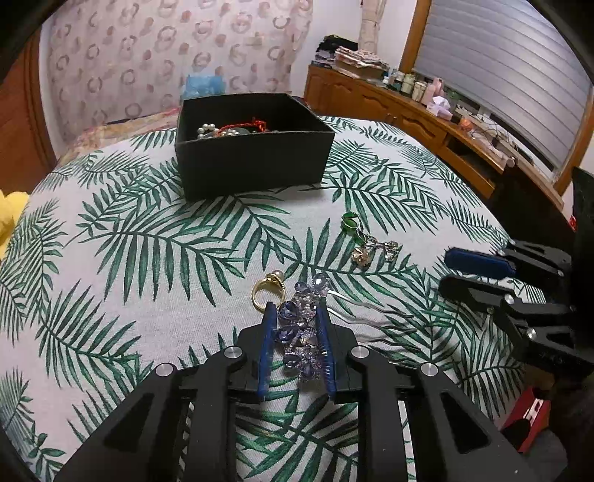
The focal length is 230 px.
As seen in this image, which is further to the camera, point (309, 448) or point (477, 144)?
point (477, 144)

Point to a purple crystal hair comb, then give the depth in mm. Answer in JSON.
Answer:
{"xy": [302, 330], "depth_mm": 121}

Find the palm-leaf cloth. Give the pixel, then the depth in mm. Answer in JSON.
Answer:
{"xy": [149, 259], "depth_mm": 137}

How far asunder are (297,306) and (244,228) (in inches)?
2.91

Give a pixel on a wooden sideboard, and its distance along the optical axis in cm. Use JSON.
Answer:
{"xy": [408, 106], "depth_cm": 104.2}

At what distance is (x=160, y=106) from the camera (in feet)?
4.536

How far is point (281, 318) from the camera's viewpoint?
0.415 feet

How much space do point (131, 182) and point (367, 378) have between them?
0.823ft

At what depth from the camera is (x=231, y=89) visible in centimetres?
155.9

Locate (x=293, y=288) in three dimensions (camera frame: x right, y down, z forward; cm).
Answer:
(-0.2, 2.3, 14.4)

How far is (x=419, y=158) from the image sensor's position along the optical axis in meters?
0.319

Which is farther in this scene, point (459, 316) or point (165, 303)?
point (459, 316)

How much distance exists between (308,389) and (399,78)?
1.999 m

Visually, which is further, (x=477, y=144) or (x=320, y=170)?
(x=477, y=144)

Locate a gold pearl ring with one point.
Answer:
(268, 289)

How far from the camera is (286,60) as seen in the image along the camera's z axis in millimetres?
1510

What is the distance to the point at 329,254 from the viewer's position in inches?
6.51

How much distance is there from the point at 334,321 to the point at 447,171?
0.349m

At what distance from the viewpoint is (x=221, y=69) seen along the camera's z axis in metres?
1.388

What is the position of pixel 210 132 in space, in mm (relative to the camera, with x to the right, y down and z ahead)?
(-95, -132, 213)

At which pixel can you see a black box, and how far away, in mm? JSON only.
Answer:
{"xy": [253, 147], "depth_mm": 156}

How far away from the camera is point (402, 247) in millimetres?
184
